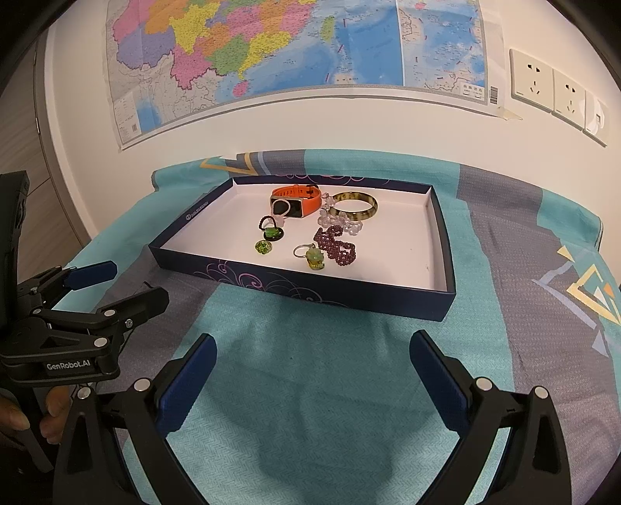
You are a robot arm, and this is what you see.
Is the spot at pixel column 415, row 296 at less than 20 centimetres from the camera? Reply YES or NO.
YES
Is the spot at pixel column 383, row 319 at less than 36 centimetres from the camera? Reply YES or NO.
YES
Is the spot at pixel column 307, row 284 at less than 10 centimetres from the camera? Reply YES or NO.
NO
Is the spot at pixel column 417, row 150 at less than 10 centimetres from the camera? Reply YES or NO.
NO
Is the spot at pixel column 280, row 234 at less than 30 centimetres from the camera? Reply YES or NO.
YES
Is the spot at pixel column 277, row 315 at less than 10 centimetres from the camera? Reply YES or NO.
NO
